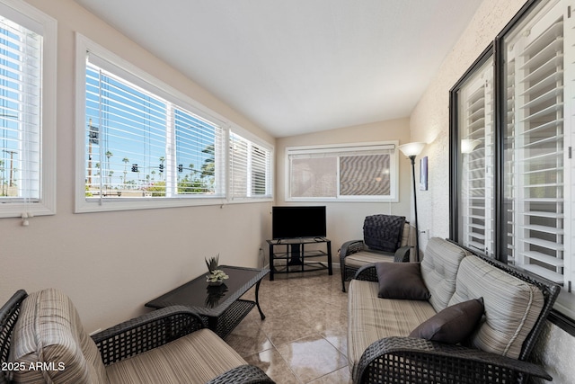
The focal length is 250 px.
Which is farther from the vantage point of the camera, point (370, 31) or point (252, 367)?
point (370, 31)

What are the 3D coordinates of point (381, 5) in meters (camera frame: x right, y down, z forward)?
(0.62, -1.23, 1.67)

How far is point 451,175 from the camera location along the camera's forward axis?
8.02ft

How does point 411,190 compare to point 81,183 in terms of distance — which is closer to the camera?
point 81,183

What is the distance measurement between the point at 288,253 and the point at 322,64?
3.10 metres

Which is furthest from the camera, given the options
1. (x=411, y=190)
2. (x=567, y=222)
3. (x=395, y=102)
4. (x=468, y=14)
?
(x=411, y=190)

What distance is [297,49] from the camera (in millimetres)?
2061

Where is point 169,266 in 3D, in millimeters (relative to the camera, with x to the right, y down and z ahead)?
(-1026, 647, 2184)

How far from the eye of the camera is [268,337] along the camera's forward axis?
7.52 feet

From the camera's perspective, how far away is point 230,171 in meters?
3.27

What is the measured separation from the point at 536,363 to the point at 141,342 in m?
2.00

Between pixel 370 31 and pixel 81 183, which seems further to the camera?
pixel 370 31

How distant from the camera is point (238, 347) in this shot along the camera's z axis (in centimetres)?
214

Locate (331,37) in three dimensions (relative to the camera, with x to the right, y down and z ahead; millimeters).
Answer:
(343, -1193, 1942)

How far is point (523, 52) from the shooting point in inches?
55.0

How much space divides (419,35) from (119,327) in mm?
2889

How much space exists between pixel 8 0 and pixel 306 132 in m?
3.89

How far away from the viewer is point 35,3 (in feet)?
4.27

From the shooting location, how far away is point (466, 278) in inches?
60.9

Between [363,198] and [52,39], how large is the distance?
4124mm

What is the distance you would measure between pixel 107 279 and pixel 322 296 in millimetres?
2405

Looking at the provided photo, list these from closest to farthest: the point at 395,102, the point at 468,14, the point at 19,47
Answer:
the point at 19,47 < the point at 468,14 < the point at 395,102

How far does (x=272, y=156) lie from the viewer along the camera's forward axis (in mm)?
4781
